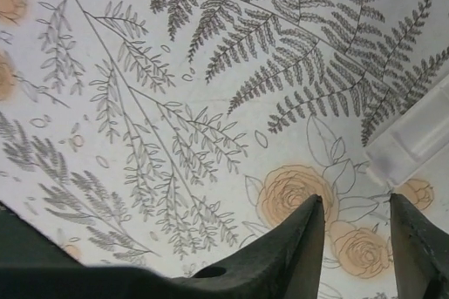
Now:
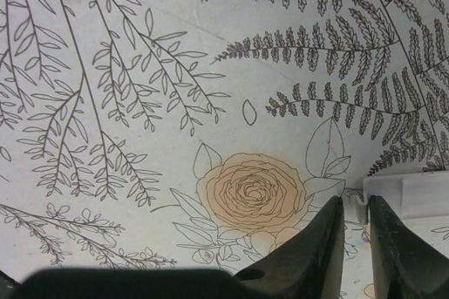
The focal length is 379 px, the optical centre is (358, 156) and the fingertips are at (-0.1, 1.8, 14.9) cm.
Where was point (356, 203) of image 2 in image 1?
[369, 174]
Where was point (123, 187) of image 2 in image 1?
[217, 234]
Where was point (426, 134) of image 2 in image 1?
[383, 90]
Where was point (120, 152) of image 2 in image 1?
[205, 206]
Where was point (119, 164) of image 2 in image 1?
[208, 216]
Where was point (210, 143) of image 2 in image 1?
[250, 173]
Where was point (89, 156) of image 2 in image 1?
[191, 217]
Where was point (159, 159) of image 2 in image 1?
[227, 201]
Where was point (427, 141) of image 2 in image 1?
[388, 95]
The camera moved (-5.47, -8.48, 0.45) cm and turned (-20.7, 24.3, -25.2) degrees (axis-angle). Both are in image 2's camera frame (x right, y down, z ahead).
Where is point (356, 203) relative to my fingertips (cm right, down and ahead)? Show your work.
In image 1: (369, 174)
Lens distortion: small
Without the rotation = (369, 174) rotated by (20.7, -24.3, 25.2) degrees = (223, -5)
Disparity in y = -5 - 203 = -208 px
Pixels from centre = -5 - 156 = -161 px
Depth = (focal length · move down - pixels from centre · move ahead) / disparity = (379 · (-8.48) - (-161) · 0.45) / (-208) = (-3213.92 - (-72.45)) / (-208) = -3141.47 / (-208) = 15.1 cm
Right of the camera = (x - centre x) · depth / focal length = (356 - 358) · 15.1 / 379 = -0.1 cm
Down from the camera = (y - centre y) · depth / focal length = (203 - 156) · 15.1 / 379 = 1.9 cm
From the fingertips = (right, down, depth) - fingertips = (-0.1, 1.9, 15.1) - (-0.1, 1.8, 14.9) = (0.0, 0.1, 0.2) cm
Between the fingers? yes
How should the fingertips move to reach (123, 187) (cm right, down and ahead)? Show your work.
In image 1: (217, 234)
Lens distortion: small
Without the rotation = (217, 234) rotated by (20.7, -24.3, 25.2) degrees = (-15, -37)
Disparity in y = -37 - 187 = -224 px
Pixels from centre = -37 - 156 = -193 px
Depth = (focal length · move down - pixels from centre · move ahead) / disparity = (379 · (-8.48) - (-193) · 0.45) / (-224) = (-3213.92 - (-86.85)) / (-224) = -3127.07 / (-224) = 14.0 cm
Right of the camera = (x - centre x) · depth / focal length = (123 - 358) · 14.0 / 379 = -8.7 cm
Down from the camera = (y - centre y) · depth / focal length = (187 - 156) · 14.0 / 379 = 1.1 cm
From the fingertips = (right, down, depth) - fingertips = (-8.7, 1.1, 14.0) - (-0.1, 1.8, 14.9) = (-8.6, -0.7, -0.9) cm
Between the fingers? no
